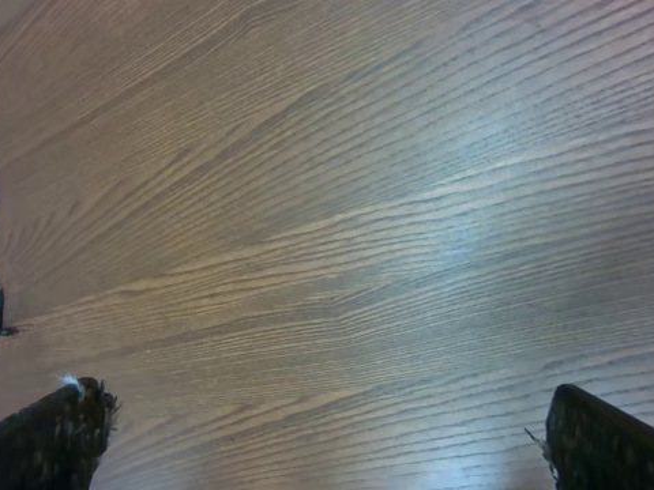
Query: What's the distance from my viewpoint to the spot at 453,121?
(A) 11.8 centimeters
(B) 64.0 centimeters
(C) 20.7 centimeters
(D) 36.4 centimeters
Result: D
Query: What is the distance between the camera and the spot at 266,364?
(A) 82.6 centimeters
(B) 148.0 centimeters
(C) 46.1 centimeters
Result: C
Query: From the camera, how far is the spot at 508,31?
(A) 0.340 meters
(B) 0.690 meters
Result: A
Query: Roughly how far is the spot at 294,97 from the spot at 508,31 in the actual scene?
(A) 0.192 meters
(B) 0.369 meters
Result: A
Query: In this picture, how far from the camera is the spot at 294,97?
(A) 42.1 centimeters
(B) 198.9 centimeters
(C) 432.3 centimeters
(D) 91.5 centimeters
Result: A
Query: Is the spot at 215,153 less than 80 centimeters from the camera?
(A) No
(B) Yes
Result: B
